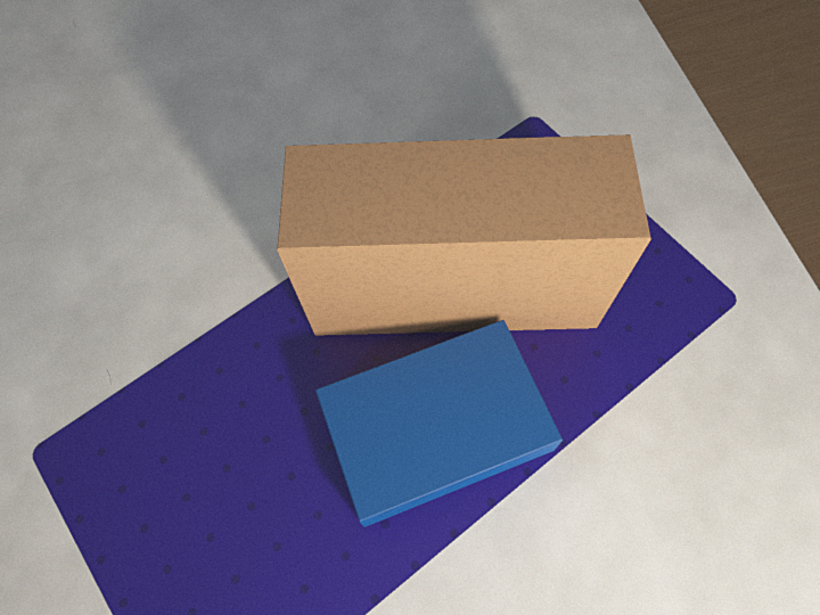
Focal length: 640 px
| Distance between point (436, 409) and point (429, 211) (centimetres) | 13.6 |
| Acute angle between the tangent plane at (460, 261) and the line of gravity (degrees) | 0 |
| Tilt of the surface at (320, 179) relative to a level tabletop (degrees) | 0 |
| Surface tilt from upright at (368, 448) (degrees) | 90 |
